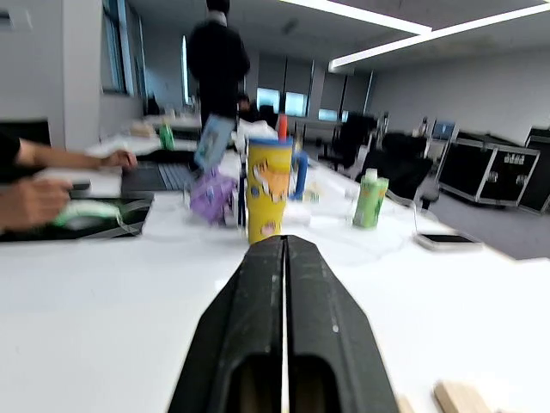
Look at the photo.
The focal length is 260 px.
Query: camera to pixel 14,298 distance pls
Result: 0.328 m
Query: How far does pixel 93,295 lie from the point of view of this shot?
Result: 0.352 m
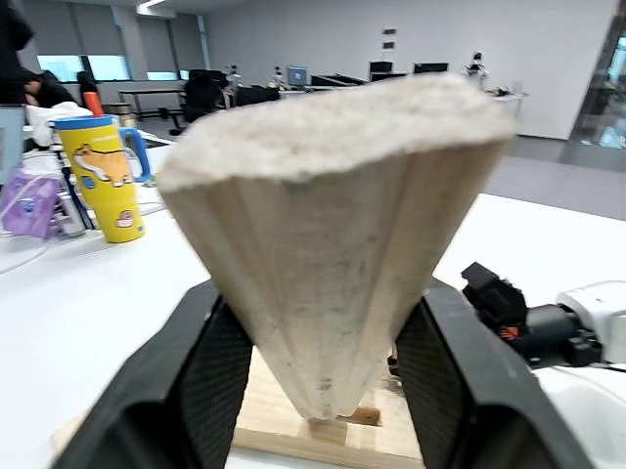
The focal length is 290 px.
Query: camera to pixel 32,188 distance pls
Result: 0.516 m
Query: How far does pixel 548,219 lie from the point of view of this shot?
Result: 0.595 m
